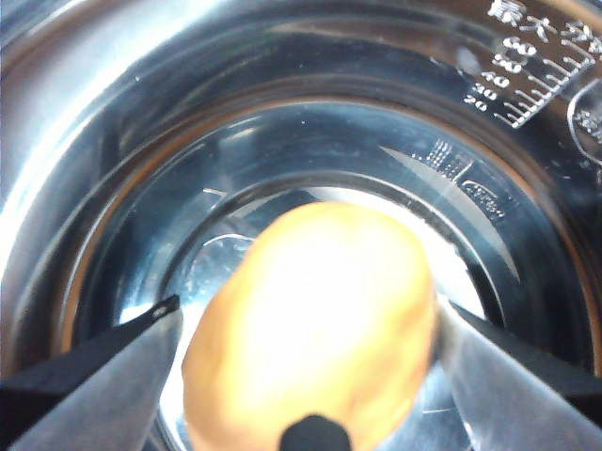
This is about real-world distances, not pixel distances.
A straight line from point (501, 224) to point (94, 25) would be 13.3 cm long.
Of the pair point (145, 150) and point (372, 306), the one farther out is point (145, 150).
The camera's distance to point (448, 330) comes out to 11.0 cm.
The range from the camera to point (314, 397) is 9.1 cm.
Point (134, 197) has a depth from the camera of 14.1 cm.
Of point (501, 224) and point (94, 25), the one farther from the camera is point (501, 224).
